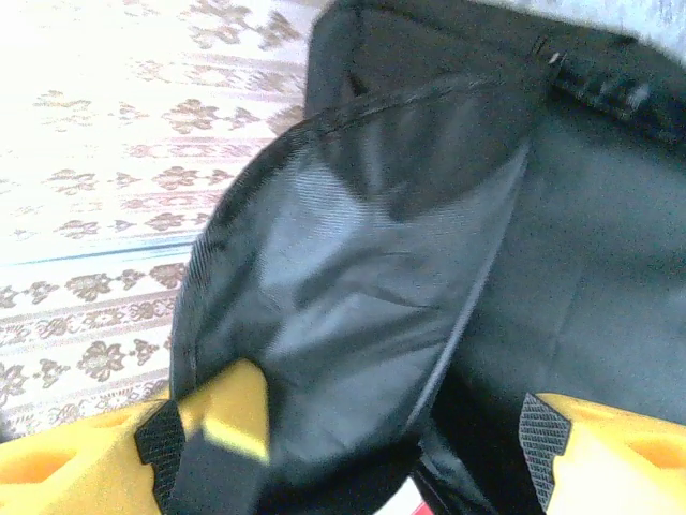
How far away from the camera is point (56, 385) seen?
0.65 metres

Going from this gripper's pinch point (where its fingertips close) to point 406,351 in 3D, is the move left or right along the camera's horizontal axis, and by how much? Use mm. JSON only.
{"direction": "right", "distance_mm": 30}

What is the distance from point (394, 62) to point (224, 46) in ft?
0.76

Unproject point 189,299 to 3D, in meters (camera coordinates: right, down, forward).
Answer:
(-0.064, 0.017, 0.171)

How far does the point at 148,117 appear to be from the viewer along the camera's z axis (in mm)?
489

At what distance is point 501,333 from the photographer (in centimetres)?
31.4

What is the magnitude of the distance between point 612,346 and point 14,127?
0.58m

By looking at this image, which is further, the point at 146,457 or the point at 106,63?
the point at 106,63

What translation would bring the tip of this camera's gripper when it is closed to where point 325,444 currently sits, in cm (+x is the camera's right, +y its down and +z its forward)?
(-1.2, 6.1, 12.1)

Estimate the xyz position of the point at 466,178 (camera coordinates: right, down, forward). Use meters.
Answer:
(0.060, -0.039, 0.207)

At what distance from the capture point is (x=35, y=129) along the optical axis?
0.45 metres

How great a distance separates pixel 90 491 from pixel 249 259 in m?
0.12

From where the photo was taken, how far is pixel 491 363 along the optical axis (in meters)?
0.33

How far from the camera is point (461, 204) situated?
0.678 feet

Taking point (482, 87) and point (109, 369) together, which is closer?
point (482, 87)

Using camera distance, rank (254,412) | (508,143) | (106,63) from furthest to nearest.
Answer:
(106,63), (508,143), (254,412)

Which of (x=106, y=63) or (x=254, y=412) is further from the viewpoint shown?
(x=106, y=63)

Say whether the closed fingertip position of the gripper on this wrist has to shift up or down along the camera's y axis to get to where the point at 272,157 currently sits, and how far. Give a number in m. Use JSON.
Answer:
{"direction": "up", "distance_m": 0.076}

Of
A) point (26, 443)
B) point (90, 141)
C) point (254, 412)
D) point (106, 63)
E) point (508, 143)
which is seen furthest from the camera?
point (90, 141)

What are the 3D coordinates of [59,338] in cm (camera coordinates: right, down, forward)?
(-46.9, 13.3, 67.8)

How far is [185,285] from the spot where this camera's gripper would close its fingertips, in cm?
10.3

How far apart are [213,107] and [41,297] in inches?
18.18

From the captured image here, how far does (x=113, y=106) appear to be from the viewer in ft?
1.50

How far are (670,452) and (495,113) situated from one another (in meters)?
0.17

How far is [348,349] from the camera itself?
20.9 cm

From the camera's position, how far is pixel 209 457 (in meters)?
0.17

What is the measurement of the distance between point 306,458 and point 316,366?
0.159 ft
